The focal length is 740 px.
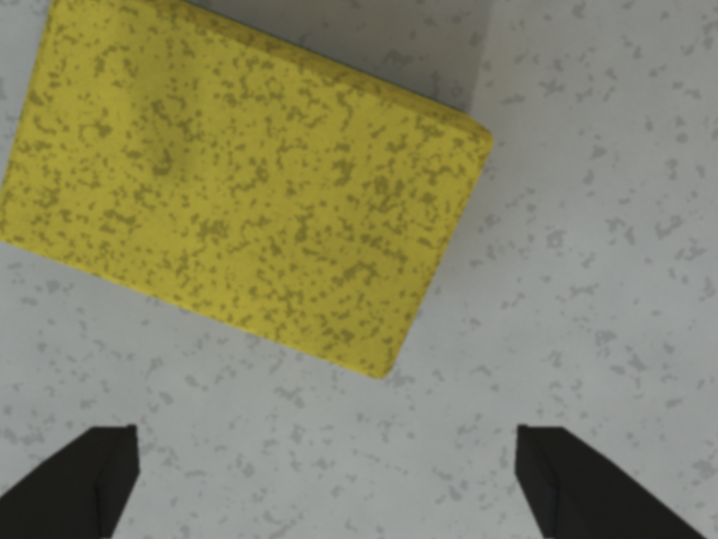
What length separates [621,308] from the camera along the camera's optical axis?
7.45 inches

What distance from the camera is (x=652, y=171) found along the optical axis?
17.8 centimetres

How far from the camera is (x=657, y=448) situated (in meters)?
0.202

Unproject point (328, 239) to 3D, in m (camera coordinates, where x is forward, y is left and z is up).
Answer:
(0.148, 0.006, 0.006)

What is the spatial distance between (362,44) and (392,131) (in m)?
0.037

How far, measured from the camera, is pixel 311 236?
0.147m

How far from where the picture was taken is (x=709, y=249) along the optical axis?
0.185 metres

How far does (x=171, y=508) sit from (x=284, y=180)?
11.1 cm

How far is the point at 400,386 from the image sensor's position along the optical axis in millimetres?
196

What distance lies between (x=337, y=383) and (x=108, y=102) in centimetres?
9.4

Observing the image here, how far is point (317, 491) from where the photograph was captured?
0.673 feet

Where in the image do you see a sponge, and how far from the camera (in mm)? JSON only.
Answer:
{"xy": [233, 171], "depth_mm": 143}

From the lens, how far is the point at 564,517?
0.105 meters

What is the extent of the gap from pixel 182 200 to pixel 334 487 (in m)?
0.099

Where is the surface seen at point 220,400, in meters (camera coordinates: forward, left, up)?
(0.196, 0.037, -0.034)
